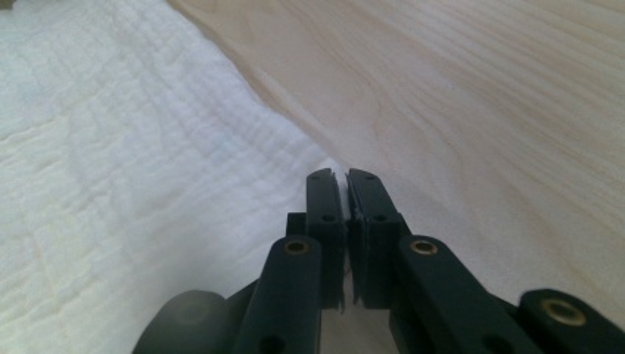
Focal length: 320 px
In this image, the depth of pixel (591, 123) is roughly eleven centimetres.
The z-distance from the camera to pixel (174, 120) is thirteen centimetres.
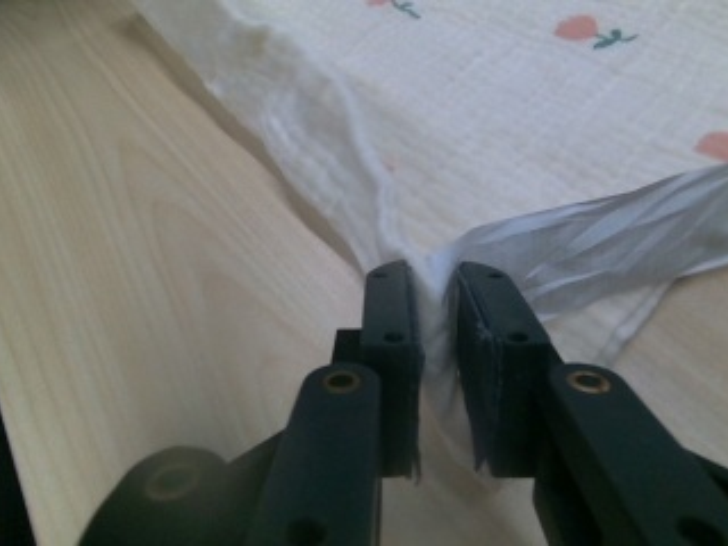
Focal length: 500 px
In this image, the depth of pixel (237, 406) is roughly fourteen centimetres.
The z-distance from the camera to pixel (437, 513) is eleven centimetres.
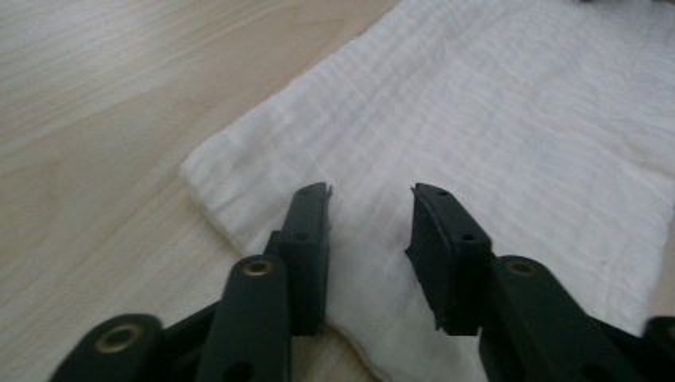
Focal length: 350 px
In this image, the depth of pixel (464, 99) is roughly fifteen centimetres.
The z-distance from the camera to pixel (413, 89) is fourteen centimetres.
